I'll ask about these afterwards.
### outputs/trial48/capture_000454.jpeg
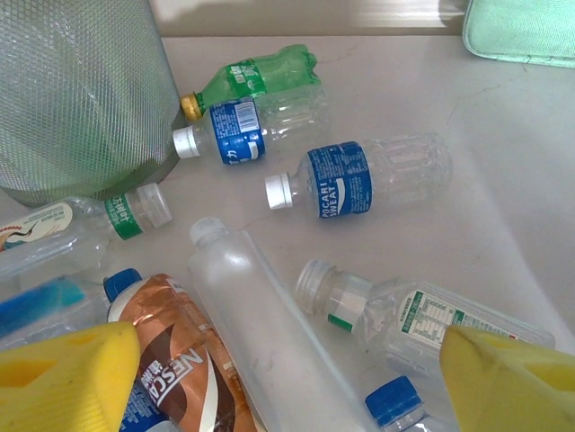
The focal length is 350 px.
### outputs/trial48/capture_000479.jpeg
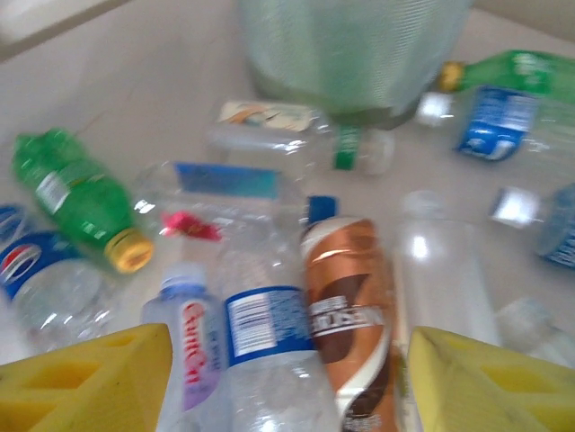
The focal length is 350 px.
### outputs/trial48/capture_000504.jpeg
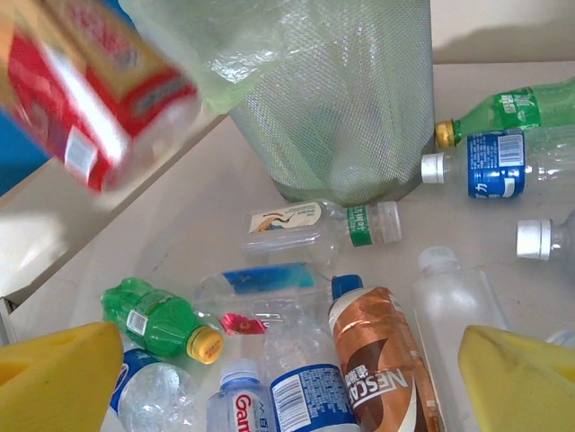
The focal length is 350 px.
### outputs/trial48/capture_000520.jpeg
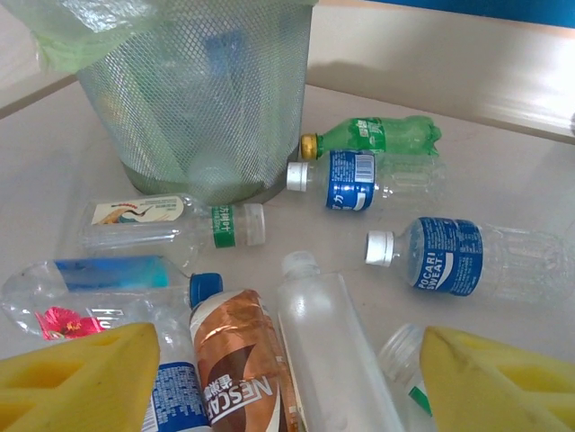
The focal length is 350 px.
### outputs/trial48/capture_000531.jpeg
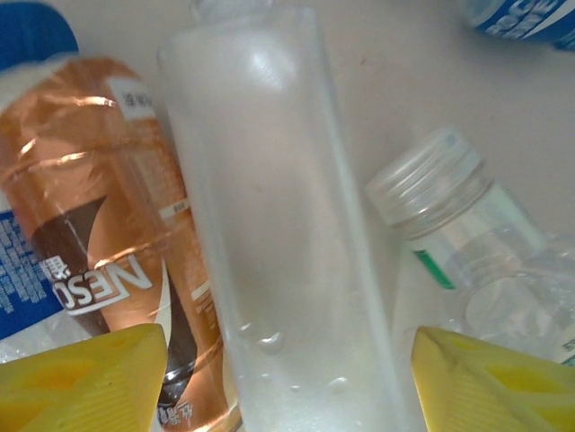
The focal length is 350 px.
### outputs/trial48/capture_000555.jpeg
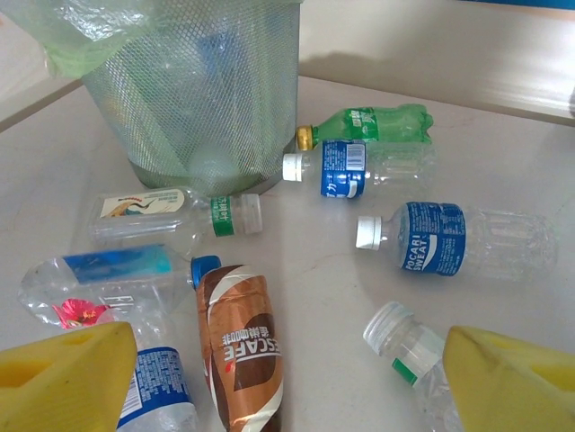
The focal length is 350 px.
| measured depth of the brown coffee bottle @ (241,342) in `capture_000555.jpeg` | 0.240 m |
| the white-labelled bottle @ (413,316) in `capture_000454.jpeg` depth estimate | 0.224 m |
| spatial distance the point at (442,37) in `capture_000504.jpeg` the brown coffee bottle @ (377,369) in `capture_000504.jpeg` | 0.542 m |
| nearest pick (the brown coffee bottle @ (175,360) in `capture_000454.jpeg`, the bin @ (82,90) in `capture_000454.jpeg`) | the brown coffee bottle |
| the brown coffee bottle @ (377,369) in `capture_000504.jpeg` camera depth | 0.230 m |
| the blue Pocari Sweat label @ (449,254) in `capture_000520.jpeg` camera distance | 0.278 m |
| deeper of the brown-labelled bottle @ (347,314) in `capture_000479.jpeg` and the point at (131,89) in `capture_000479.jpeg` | the point at (131,89) in `capture_000479.jpeg` |
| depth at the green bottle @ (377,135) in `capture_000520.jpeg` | 0.394 m |
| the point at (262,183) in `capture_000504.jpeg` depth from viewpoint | 0.526 m |
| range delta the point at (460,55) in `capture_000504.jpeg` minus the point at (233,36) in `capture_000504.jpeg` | 0.308 m |
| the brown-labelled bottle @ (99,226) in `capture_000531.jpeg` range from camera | 0.107 m |
